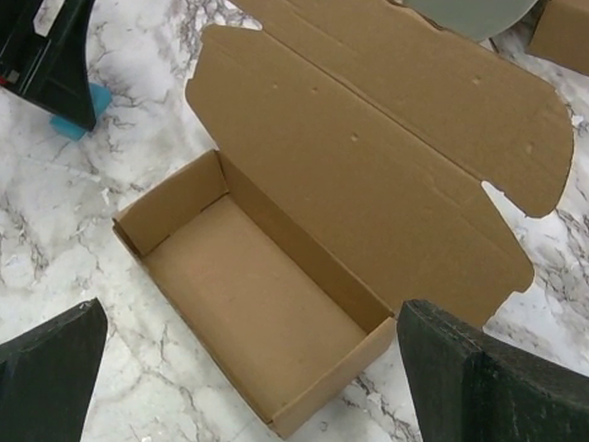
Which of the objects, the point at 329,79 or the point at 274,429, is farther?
the point at 329,79

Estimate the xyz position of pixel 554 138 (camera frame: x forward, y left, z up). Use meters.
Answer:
(0.211, -0.107, 0.034)

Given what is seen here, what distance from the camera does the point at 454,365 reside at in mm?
108

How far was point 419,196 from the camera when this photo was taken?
0.865ft

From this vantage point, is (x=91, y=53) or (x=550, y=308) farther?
(x=91, y=53)

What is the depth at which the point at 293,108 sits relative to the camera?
0.314m

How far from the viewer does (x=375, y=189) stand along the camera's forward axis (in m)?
0.281

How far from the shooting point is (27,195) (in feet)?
1.416

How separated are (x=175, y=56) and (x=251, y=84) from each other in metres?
0.215

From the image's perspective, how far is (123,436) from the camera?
31.3cm

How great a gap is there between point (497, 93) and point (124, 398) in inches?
11.35

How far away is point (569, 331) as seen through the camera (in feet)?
1.062

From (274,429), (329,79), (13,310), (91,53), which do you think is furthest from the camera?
(91,53)

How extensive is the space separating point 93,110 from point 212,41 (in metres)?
0.160

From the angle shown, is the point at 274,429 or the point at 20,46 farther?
the point at 20,46

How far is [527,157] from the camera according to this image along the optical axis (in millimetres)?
221

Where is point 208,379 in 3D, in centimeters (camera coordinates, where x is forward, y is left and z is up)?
(32.8, 5.8, -10.7)

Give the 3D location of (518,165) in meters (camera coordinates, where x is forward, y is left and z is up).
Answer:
(0.224, -0.098, 0.024)

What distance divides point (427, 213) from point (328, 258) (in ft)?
0.254

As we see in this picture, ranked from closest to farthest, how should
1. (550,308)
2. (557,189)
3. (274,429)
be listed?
(557,189) → (274,429) → (550,308)

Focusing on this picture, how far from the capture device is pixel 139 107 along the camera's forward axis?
1.564ft

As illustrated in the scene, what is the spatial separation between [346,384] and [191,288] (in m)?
0.132

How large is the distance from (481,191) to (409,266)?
0.056 metres
